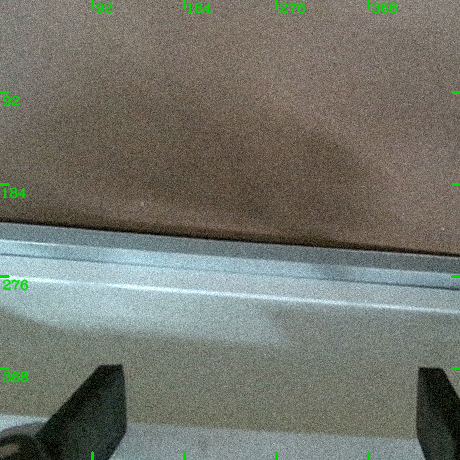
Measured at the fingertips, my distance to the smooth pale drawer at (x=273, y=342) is 0.05 meters.
